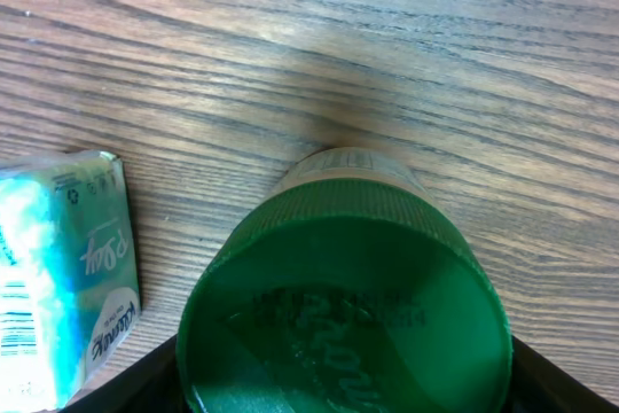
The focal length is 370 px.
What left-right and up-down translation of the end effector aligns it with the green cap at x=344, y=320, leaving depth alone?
2 mm left, 24 mm up
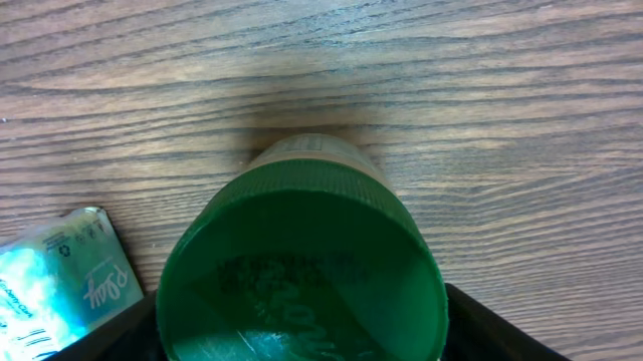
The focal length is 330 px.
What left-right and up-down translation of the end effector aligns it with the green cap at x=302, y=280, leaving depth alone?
3 mm left, 24 mm up
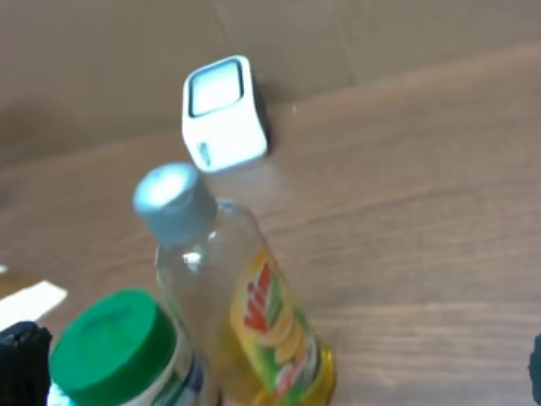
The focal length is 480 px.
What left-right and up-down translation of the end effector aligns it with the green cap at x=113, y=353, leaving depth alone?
100 mm left, 120 mm down
